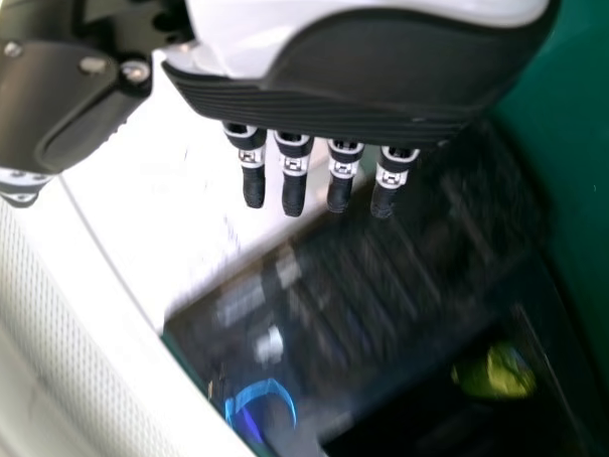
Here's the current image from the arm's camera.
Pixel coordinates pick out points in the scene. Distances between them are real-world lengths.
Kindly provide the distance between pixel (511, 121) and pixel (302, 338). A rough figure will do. 19cm
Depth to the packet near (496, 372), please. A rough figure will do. 29cm
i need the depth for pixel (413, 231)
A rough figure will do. 22cm
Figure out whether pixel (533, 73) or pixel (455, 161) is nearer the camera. pixel (533, 73)
